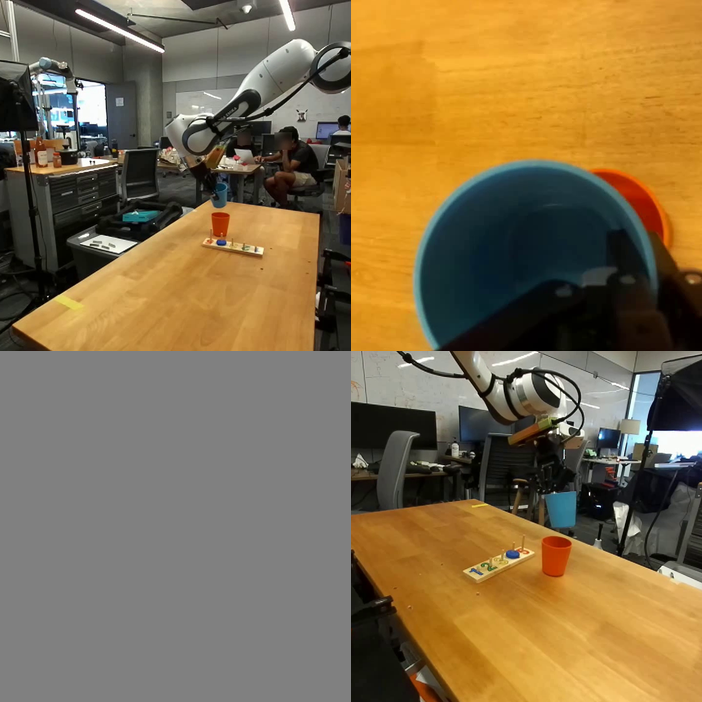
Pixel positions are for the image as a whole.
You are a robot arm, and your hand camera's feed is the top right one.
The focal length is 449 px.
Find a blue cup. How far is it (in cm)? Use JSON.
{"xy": [509, 247], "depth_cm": 20.7}
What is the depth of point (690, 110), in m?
0.318
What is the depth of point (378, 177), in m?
0.429
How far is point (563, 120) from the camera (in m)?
0.355
